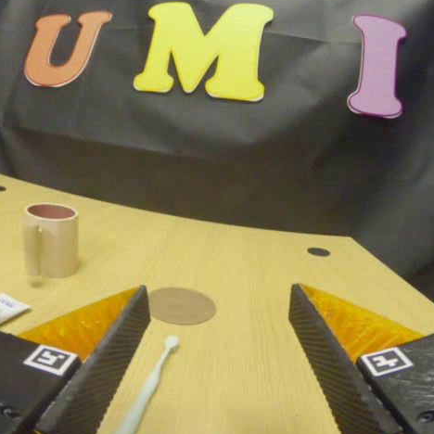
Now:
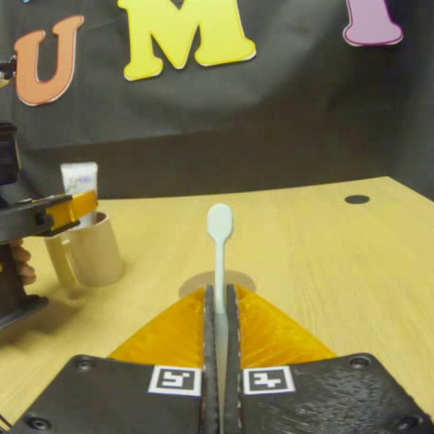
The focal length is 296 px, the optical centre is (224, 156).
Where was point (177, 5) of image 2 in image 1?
[204, 30]
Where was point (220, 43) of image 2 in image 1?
[232, 78]
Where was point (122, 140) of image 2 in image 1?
[114, 144]
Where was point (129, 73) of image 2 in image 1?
[138, 82]
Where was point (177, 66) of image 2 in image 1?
[186, 89]
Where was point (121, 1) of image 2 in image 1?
[153, 11]
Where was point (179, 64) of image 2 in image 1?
[188, 87]
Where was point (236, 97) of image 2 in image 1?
[231, 133]
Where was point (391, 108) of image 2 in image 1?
[371, 174]
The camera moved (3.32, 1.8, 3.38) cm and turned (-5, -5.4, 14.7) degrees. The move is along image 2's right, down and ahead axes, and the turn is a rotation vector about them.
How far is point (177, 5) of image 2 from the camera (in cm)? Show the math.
In image 1: (204, 30)
Lens distortion: too large to triangulate
Depth by eye ≈ 67.6 cm
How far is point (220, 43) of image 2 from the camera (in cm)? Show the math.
In image 1: (232, 78)
Lens distortion: too large to triangulate
Depth by eye ≈ 67.0 cm
